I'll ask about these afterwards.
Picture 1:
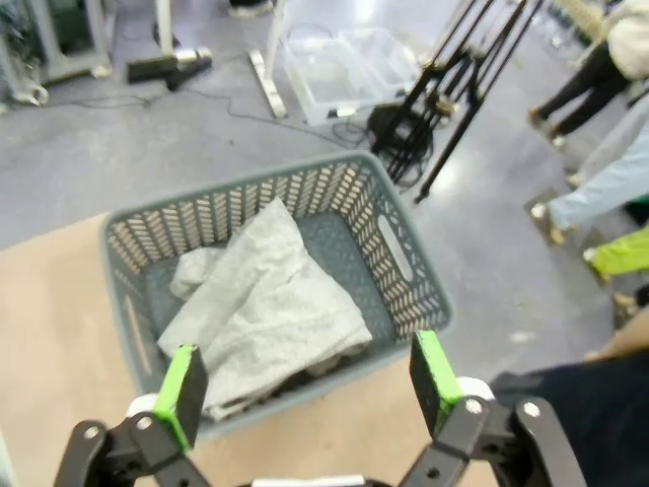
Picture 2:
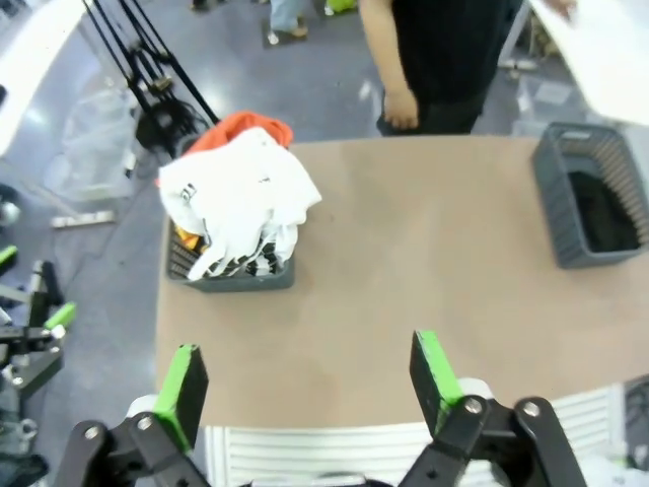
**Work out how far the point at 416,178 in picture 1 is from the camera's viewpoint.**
~172.1 centimetres.

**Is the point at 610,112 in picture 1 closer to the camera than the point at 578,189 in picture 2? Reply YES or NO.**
NO.

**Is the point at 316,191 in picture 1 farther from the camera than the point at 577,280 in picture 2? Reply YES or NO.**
NO.

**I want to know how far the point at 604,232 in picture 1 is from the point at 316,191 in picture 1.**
~242.4 centimetres.

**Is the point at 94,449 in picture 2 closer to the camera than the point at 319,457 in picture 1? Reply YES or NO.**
YES.

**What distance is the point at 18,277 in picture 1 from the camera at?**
~37.6 centimetres.

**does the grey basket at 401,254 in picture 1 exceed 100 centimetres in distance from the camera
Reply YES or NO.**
NO.

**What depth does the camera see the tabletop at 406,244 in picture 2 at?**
~71.3 centimetres.

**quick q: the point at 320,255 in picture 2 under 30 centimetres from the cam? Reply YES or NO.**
NO.

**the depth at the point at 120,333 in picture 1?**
~27.9 centimetres.

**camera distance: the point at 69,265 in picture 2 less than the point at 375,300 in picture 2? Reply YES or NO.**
NO.

